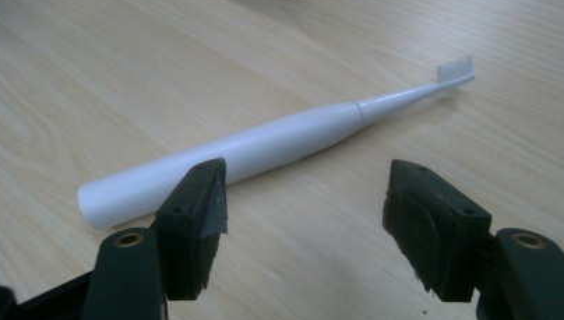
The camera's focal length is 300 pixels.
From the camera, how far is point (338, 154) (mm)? Point (338, 154) sits about 176 millimetres away.
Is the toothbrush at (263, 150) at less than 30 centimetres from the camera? Yep
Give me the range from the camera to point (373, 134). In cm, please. Maybe 18.2 centimetres.
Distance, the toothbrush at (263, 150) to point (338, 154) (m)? Somewhere around 0.045 metres.
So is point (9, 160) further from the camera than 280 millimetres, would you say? Nope
